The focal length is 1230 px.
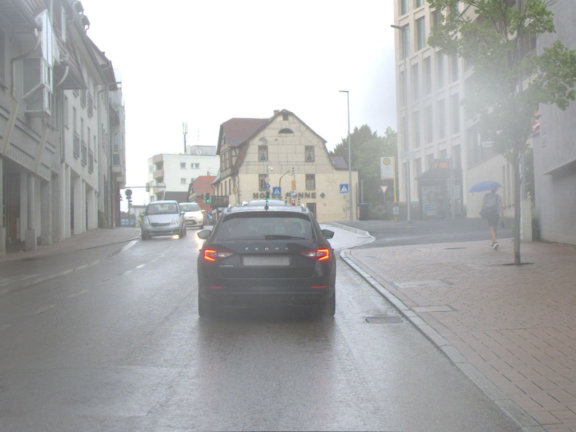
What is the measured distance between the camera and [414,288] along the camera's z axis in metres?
20.9

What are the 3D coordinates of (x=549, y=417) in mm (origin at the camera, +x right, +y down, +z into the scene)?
(1844, 1414, 8706)

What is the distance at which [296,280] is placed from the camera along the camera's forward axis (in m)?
14.8

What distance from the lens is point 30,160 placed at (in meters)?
40.4

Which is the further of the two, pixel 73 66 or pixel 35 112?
pixel 73 66

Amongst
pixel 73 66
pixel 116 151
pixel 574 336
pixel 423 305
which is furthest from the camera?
pixel 116 151

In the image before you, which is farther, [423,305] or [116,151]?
[116,151]

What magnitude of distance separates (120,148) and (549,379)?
58.4m

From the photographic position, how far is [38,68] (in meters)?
41.8

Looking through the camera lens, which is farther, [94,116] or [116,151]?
[116,151]

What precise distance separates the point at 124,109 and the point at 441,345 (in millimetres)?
64566

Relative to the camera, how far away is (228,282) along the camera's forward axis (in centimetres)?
1479

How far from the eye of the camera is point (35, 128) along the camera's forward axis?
40199mm

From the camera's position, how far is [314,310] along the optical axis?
50.5 ft

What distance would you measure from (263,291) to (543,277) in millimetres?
8230

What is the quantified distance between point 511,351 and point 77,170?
41299 mm

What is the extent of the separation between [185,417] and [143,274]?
58.6 feet

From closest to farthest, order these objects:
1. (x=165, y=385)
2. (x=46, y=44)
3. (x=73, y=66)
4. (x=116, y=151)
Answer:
(x=165, y=385) → (x=46, y=44) → (x=73, y=66) → (x=116, y=151)

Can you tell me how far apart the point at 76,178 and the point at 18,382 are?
137 feet

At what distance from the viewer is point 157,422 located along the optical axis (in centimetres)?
863

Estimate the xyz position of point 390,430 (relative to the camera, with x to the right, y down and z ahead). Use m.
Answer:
(0.69, 1.43, 8.33)

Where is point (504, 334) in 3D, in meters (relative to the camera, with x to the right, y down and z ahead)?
(2.35, 1.28, 13.42)

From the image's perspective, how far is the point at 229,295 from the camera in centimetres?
1482
